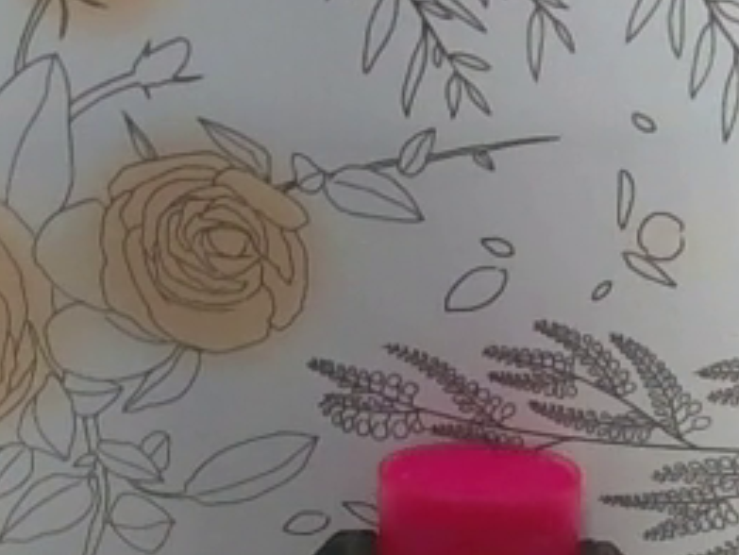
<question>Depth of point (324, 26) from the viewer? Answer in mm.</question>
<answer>Its depth is about 132mm.</answer>
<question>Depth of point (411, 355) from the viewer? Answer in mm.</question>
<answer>Its depth is about 143mm.</answer>
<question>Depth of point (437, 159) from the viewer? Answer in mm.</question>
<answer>Its depth is about 135mm.</answer>
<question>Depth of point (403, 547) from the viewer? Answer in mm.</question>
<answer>Its depth is about 135mm.</answer>
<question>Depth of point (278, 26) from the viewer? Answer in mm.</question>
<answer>Its depth is about 132mm.</answer>
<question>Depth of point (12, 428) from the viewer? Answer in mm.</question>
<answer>Its depth is about 155mm.</answer>
